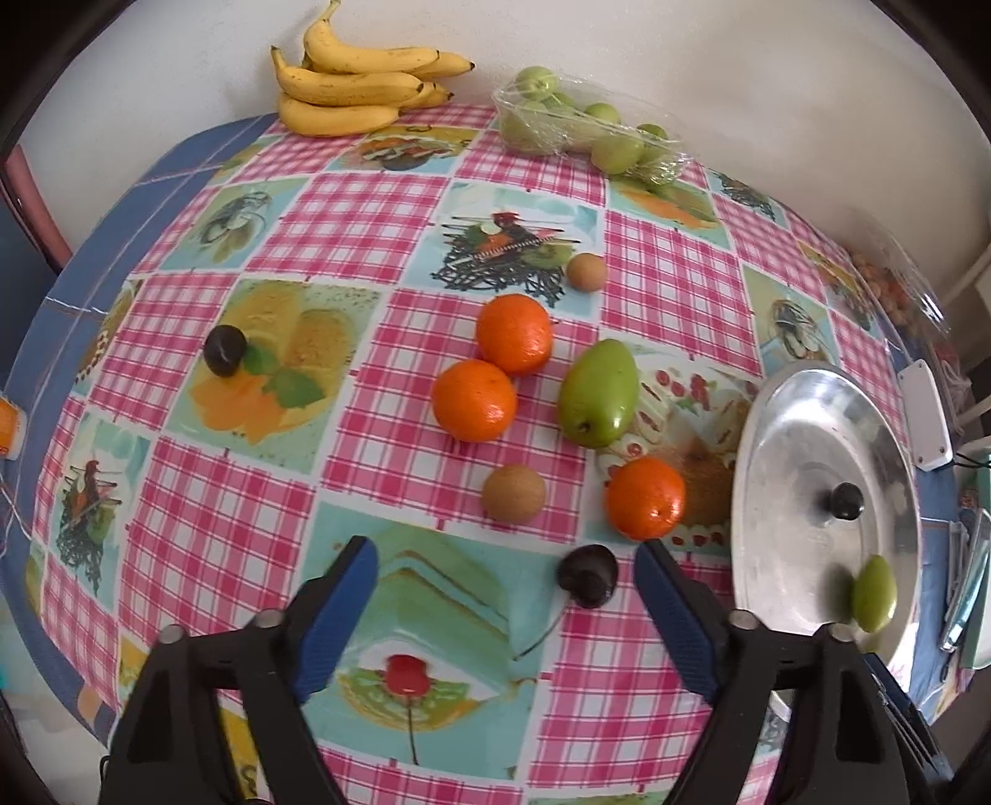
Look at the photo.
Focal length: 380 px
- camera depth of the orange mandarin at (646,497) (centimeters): 14.9
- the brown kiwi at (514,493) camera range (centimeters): 15.3
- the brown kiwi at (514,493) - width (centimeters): 2.8
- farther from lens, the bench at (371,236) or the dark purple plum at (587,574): bench
